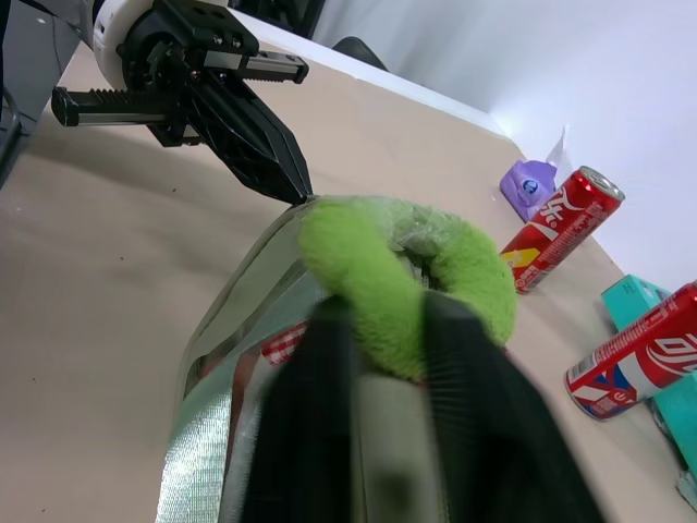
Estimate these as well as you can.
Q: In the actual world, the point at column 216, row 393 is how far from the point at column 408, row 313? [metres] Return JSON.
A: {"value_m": 0.09}
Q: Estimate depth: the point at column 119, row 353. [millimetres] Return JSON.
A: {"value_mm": 242}
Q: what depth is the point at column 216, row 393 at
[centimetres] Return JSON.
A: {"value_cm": 14}
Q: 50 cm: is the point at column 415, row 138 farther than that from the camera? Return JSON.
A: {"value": true}
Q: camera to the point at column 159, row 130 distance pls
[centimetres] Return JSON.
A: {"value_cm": 20}
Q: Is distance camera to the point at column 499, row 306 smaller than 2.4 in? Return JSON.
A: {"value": false}
